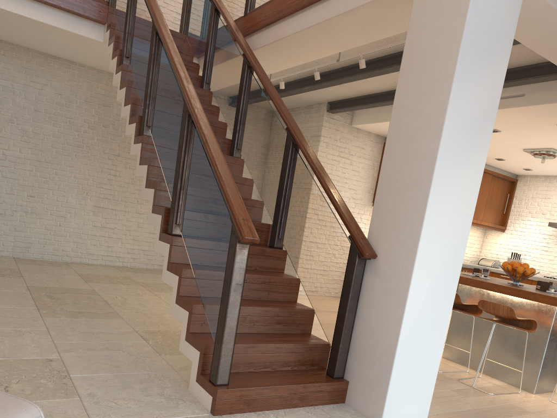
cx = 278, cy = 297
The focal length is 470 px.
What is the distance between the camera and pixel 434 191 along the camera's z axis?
2773 millimetres

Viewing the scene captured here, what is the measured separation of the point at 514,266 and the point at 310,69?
10.1 feet

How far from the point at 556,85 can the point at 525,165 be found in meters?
3.76

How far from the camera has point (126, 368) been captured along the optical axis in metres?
3.24

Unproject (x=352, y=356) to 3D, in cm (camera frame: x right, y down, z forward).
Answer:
(51, 40, 323)

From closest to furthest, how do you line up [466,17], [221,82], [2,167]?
[466,17], [221,82], [2,167]

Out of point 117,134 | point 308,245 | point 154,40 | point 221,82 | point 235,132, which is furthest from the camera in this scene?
point 117,134

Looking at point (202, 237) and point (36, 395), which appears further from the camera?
point (202, 237)

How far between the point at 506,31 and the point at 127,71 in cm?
360

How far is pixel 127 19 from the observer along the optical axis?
4789 mm

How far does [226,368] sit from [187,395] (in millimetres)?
380

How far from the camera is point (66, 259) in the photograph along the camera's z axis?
23.8ft

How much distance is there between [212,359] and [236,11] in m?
4.57

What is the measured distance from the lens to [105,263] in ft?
24.8

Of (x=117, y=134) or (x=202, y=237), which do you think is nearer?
(x=202, y=237)

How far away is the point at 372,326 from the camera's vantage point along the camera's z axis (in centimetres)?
309

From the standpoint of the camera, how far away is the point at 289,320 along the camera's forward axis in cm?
348

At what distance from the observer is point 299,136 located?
3.75 m

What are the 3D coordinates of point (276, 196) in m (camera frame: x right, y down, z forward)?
(-0.02, -0.85, 4.02)

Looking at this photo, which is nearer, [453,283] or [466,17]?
[466,17]

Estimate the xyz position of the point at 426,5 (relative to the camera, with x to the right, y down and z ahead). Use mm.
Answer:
(887, -1755, 2848)

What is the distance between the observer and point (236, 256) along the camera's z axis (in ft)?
8.63

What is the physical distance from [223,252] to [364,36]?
8.85 feet
